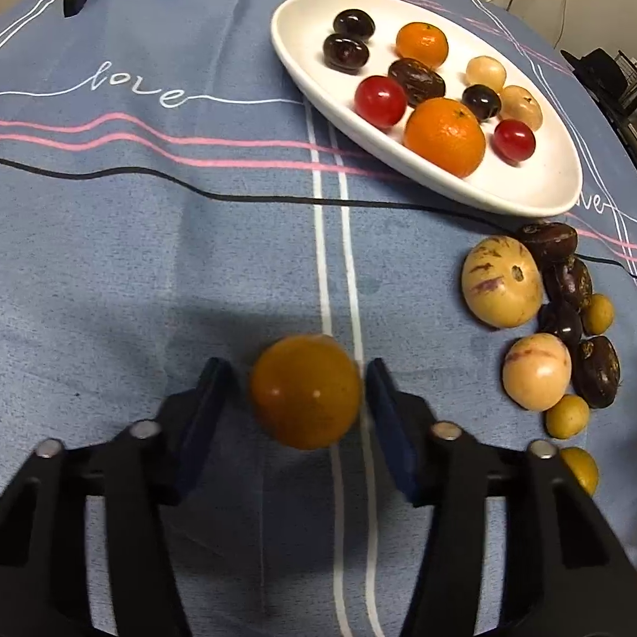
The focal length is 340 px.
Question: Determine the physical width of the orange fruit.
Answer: About 3.7 centimeters, judging by the image.

